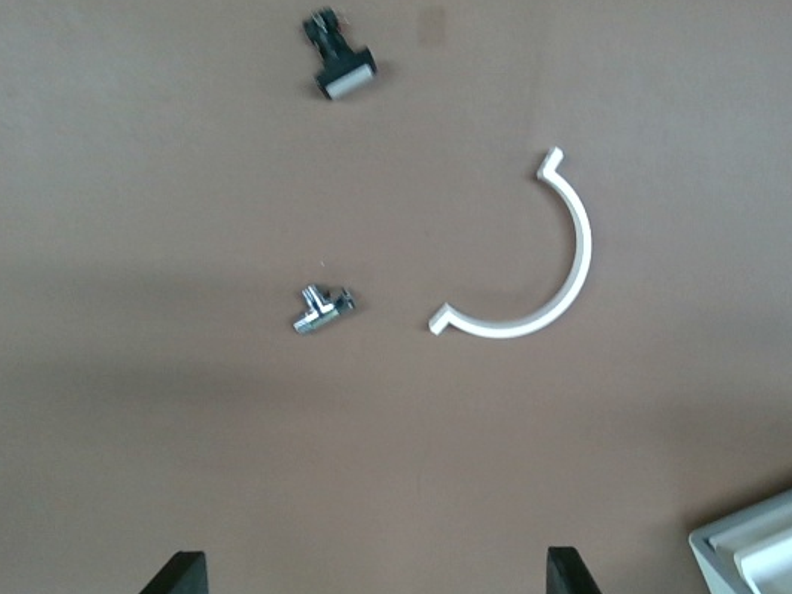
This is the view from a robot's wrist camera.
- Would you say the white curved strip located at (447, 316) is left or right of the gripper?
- Right.
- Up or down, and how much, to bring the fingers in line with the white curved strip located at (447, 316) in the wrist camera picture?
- Up: 0.055 m.
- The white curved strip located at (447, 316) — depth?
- 0.531 m.
